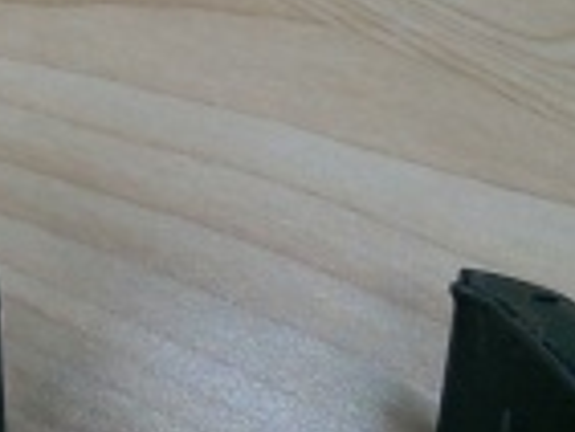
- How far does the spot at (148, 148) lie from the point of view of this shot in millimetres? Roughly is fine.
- 129 millimeters.
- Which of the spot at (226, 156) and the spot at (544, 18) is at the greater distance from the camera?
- The spot at (544, 18).
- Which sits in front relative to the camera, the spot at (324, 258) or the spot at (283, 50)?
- The spot at (324, 258).
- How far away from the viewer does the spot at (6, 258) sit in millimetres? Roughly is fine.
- 116 millimeters.
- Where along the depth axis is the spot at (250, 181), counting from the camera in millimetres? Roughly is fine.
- 128 millimeters.
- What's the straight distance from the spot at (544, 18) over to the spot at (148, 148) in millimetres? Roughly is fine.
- 70 millimeters.
